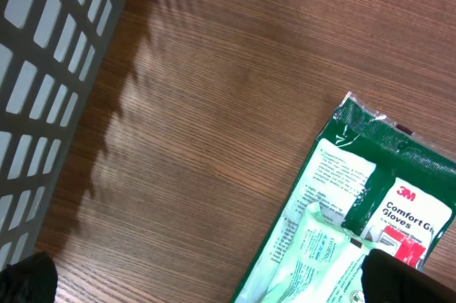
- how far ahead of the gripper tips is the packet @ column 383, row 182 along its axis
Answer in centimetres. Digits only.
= 14.9
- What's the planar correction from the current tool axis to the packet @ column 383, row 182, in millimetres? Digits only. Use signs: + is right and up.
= (150, -53)
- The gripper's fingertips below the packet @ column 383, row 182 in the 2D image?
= yes
